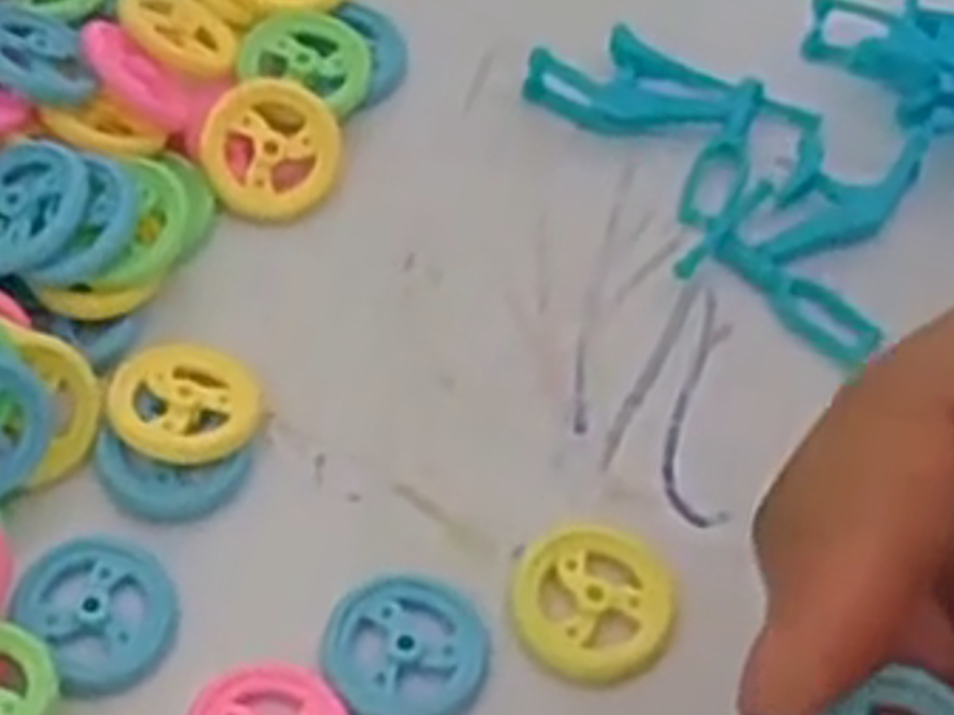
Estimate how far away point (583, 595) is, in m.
0.337
